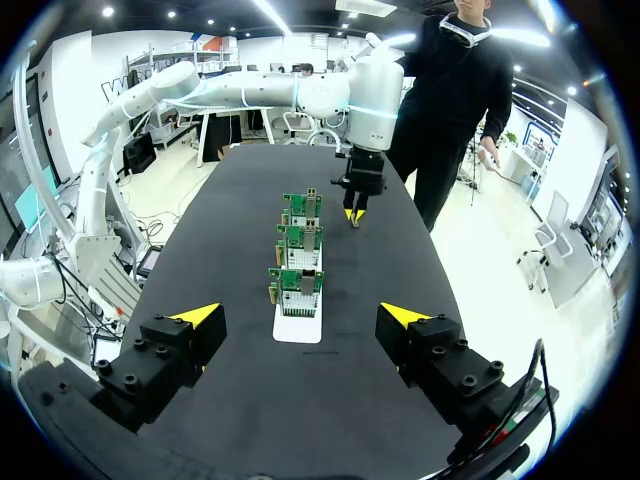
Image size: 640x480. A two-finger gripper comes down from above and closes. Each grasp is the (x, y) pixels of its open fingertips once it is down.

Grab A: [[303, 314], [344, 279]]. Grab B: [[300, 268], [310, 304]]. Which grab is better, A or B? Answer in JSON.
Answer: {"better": "B", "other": "slips"}

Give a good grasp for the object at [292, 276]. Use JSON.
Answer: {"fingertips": [[267, 284], [327, 283]]}

